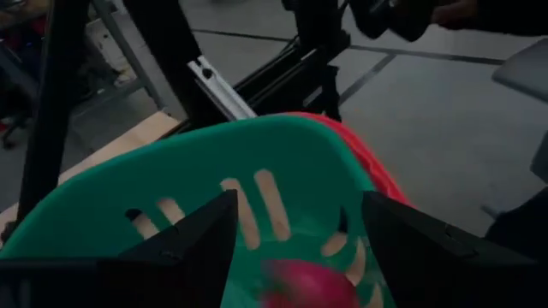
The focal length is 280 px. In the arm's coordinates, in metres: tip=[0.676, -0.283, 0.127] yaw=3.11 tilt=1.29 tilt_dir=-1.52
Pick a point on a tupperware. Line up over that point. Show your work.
Tupperware: at (256, 171)
Where the gripper would land: (335, 300)
Gap right in the picture ≈ -0.037 m
Gap up in the picture ≈ 0.078 m
Picture right, in the arm's axes = (cos(yaw), sin(yaw)) = (cos(3.11), sin(3.11)) = (-1.000, 0.032)
Picture up, in the arm's axes = (-sin(yaw), cos(yaw)) = (-0.032, -1.000)
Move = gap right × picture right + gap up × picture up = -0.037 × (-1.000, 0.032) + 0.078 × (-0.032, -1.000) = (0.035, -0.079) m
New position = tip + move = (0.676, -0.283) + (0.035, -0.079) = (0.711, -0.362) m
Distance to move = √(0.035² + (-0.079)²) = 0.086 m
Lined up before the move (within 0.02 m)? 0.086 ≥ 0.02, so no
